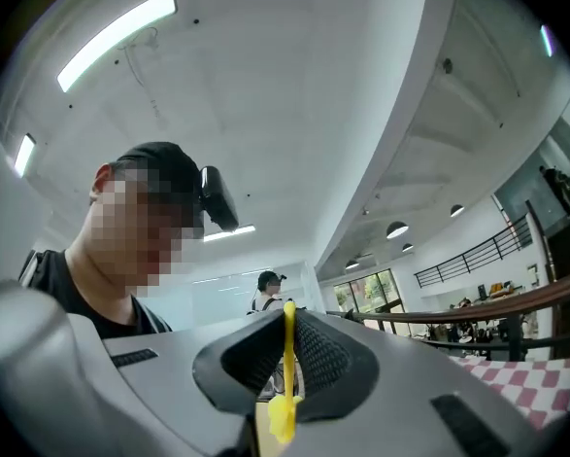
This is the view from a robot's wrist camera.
(1) How do pixel x=343, y=128 and pixel x=218, y=297 compare, which is closer to the camera? Format: JSON
Solution: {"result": "pixel x=343, y=128"}
(2) Can you tell how far pixel x=400, y=270 is from the camera? Measure in m. Format: JSON
Solution: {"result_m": 5.69}
(3) Measure how far pixel x=333, y=293 and pixel x=343, y=128 are from each other. Measure in m. Format: JSON
Solution: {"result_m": 6.10}
(4) Depth estimate for pixel x=277, y=234, please. Measure in m. Format: JSON
Solution: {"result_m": 3.97}
(5) What is the distance between the camera and pixel x=234, y=165? Measure in m. Format: JSON
Solution: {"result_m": 2.51}
(6) Compared with pixel x=333, y=293, is pixel x=418, y=152 closer to the camera? Format: JSON
Solution: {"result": true}
(7) Estimate how far pixel x=400, y=270 lies from pixel x=218, y=297 in the physical scene. Measure in m. Format: JSON
Solution: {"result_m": 7.57}
